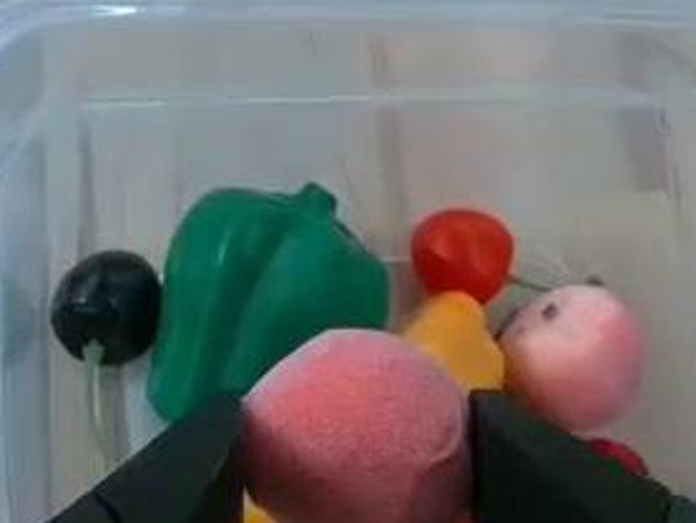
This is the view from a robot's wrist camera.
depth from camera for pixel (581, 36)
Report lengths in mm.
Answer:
144 mm
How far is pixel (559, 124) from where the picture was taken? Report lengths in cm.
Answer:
23.9 cm
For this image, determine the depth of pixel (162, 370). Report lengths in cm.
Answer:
15.7 cm
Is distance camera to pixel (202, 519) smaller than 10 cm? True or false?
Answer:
True
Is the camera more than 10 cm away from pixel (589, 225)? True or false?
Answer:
True
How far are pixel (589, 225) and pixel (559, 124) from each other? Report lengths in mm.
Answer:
31 mm
